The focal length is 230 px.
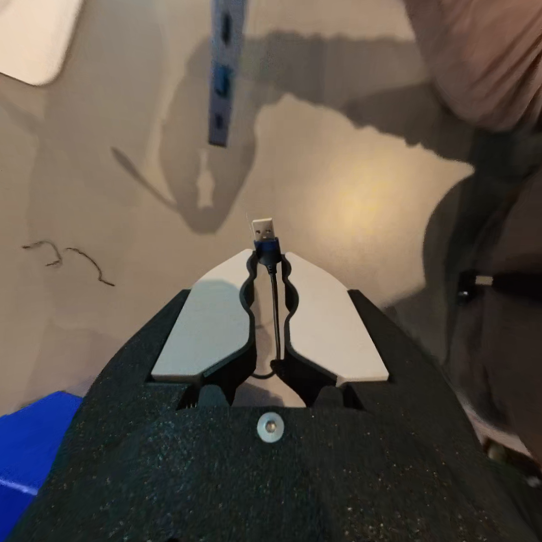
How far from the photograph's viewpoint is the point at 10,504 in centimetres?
25.6

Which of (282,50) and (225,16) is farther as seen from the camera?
(282,50)

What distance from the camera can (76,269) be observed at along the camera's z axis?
0.261m

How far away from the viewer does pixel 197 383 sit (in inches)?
2.40

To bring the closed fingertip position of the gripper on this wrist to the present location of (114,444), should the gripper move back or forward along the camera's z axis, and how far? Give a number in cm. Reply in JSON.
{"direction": "back", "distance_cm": 9.4}

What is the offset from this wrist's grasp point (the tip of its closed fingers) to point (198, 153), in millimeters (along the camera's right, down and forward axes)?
(-79, -119, 107)

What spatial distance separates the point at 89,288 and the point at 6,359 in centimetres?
13.6

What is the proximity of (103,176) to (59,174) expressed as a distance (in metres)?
0.051

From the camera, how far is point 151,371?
2.50 inches

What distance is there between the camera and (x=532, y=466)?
0.242 metres

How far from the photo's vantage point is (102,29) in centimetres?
24.6

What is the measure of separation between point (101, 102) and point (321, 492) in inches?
14.32

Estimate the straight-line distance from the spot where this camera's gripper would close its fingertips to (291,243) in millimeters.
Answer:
114

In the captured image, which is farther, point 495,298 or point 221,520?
point 495,298

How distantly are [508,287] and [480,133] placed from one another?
0.169 metres

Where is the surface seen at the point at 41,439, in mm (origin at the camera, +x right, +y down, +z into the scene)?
(-206, 152, 204)

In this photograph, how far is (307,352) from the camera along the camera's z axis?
0.069 metres

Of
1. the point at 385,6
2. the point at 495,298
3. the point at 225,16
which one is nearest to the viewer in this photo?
the point at 225,16

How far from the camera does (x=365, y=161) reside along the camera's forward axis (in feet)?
0.802

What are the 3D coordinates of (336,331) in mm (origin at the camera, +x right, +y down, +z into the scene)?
(22, 20, 76)

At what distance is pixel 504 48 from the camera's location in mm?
159

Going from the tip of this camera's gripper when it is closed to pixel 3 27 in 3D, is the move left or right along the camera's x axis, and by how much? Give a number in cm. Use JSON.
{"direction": "left", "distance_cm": 28.7}

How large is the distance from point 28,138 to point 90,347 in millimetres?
246

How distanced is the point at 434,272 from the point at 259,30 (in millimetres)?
319

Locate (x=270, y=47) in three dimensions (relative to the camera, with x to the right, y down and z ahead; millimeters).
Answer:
(0, -237, 242)

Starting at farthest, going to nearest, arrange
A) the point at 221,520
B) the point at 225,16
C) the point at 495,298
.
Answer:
the point at 495,298 > the point at 225,16 > the point at 221,520
